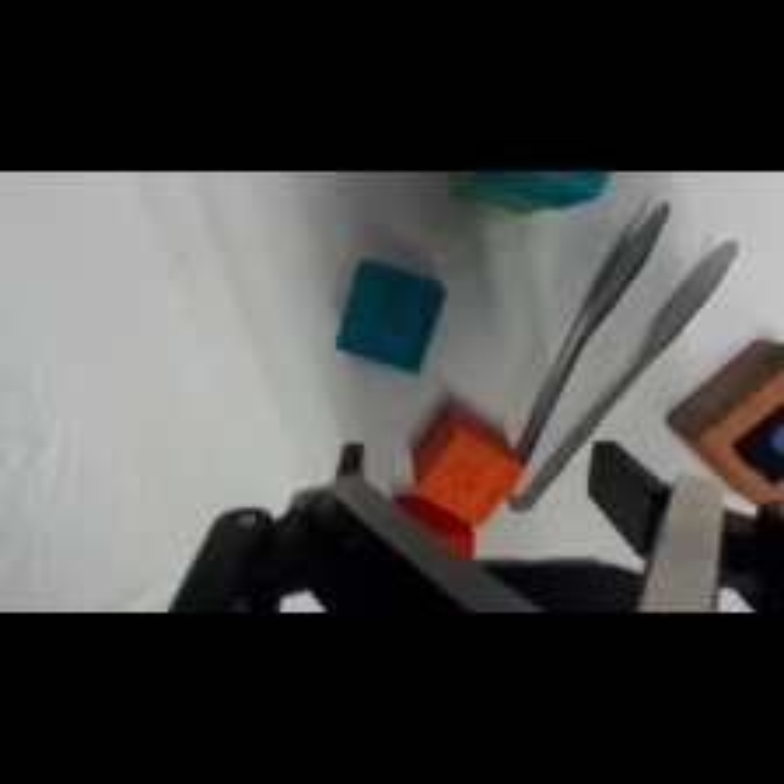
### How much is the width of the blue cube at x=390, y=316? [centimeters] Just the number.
5.3

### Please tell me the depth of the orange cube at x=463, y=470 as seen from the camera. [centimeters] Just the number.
28.8

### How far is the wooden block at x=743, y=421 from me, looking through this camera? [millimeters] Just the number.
282

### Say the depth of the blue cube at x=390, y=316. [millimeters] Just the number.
258

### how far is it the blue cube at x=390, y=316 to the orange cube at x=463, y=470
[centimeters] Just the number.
11.5

